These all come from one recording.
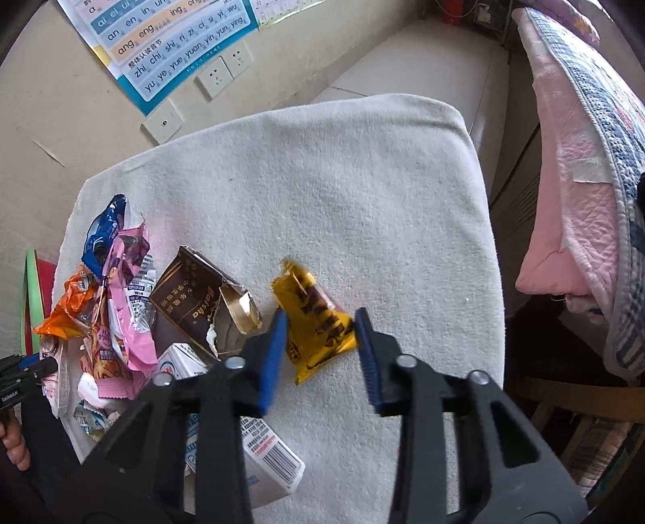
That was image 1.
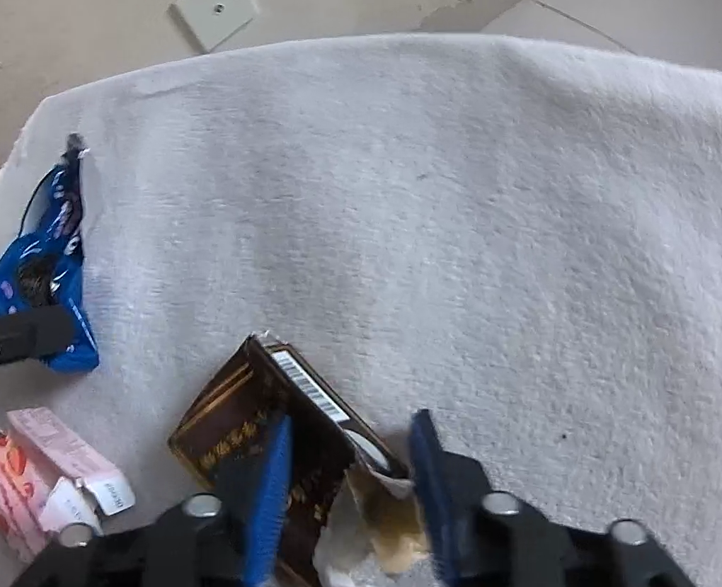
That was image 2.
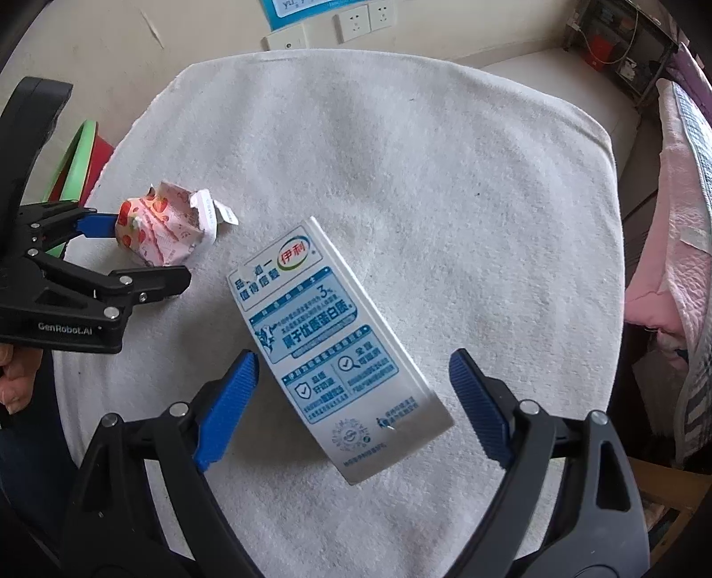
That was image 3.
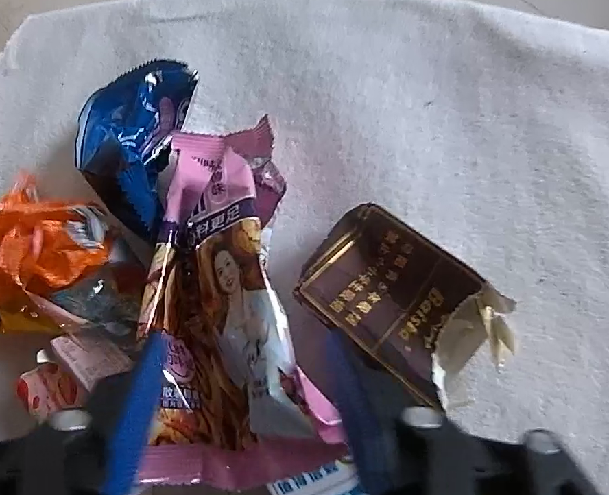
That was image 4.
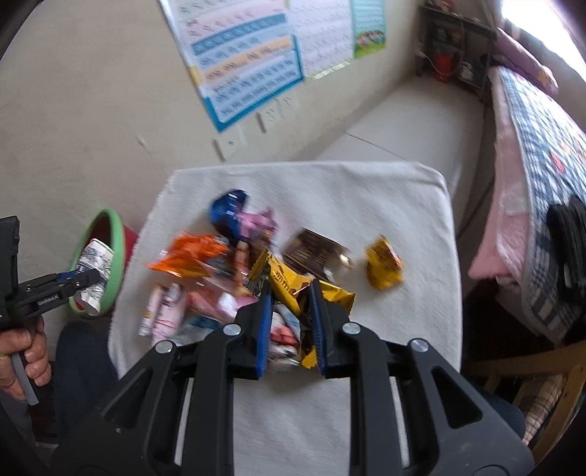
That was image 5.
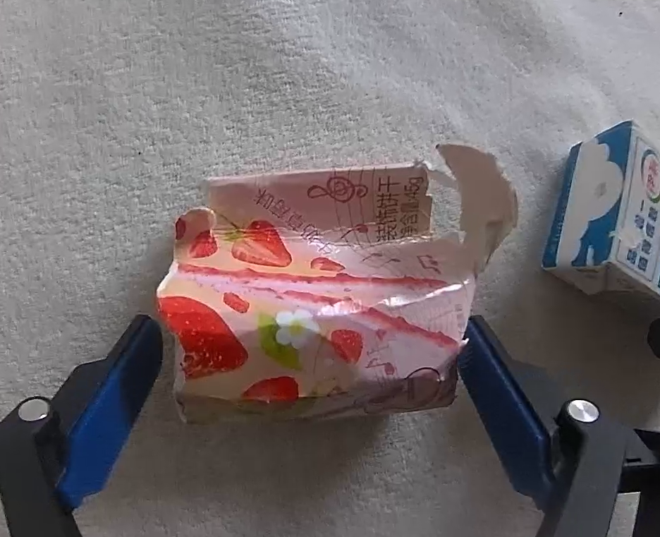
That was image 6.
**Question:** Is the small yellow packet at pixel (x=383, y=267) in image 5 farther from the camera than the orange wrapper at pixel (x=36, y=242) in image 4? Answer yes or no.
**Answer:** Yes.

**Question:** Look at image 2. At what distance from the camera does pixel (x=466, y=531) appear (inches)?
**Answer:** 2.8

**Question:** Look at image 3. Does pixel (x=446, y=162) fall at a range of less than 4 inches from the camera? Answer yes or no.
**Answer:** No.

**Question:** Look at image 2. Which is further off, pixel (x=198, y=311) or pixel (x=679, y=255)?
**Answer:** pixel (x=198, y=311)

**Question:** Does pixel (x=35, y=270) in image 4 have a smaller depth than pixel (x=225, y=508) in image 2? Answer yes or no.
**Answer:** No.

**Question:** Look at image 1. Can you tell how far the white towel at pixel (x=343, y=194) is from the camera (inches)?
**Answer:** 6.8

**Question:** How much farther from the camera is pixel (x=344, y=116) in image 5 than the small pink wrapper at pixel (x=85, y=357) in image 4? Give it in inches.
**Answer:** 34.9

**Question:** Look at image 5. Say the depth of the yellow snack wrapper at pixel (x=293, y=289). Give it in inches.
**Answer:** 4.5

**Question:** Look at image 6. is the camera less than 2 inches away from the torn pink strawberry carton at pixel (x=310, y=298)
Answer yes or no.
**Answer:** No.

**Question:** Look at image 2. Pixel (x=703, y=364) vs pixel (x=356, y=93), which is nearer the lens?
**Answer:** pixel (x=703, y=364)

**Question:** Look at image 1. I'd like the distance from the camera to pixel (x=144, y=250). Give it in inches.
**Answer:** 6.4

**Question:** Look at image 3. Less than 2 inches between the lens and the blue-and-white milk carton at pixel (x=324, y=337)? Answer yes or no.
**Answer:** No.

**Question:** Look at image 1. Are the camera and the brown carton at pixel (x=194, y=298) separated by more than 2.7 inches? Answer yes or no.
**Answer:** Yes.

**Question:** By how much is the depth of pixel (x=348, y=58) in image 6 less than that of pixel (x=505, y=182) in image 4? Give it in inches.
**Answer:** 1.8

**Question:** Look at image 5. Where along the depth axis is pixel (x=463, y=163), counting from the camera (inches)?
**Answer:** 34.6

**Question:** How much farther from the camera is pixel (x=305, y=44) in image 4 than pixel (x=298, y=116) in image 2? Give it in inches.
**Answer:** 1.4

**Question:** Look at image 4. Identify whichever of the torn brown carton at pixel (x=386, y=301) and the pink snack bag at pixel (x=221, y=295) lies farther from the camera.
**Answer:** torn brown carton

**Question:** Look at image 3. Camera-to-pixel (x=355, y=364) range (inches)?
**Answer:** 4.0

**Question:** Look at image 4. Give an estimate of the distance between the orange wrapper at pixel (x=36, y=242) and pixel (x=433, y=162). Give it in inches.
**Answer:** 6.9

